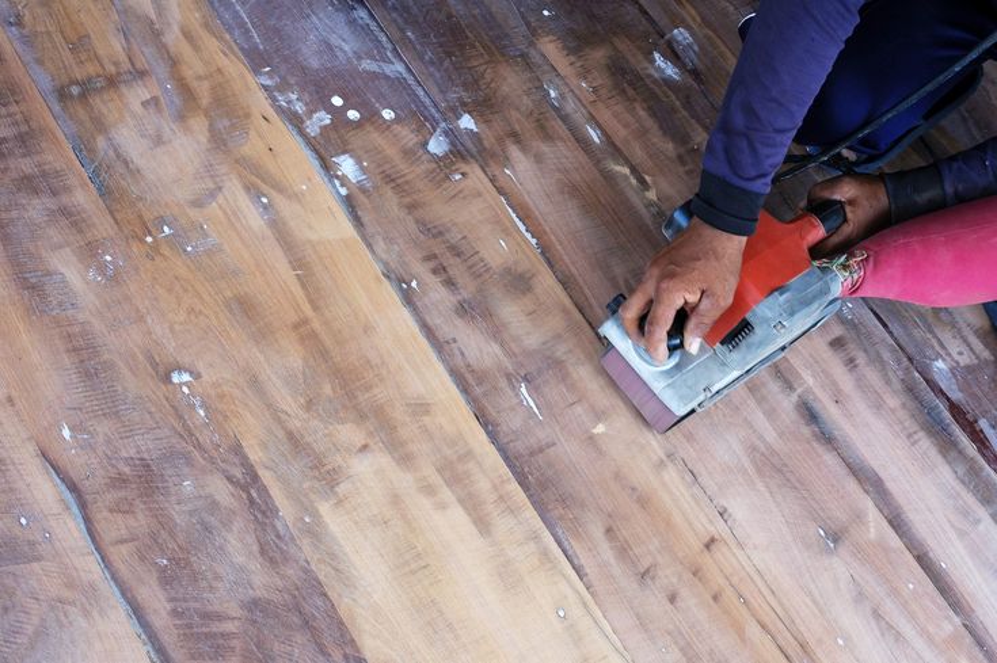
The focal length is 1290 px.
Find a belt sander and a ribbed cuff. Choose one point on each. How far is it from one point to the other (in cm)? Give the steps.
Belt sander: pixel (744, 326), depth ~ 148.5 cm
Ribbed cuff: pixel (727, 205), depth ~ 142.2 cm
Gap in the image plane ~ 13.6 cm
Depth gap = 148.5 - 142.2 = 6.3 cm
Distance = sqrt(gap in the image plane**2 + depth gap**2) = sqrt(13.6**2 + 6.3**2) = 15.0 cm
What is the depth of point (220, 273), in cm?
155.5
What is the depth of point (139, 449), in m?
1.48
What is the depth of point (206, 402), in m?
1.51
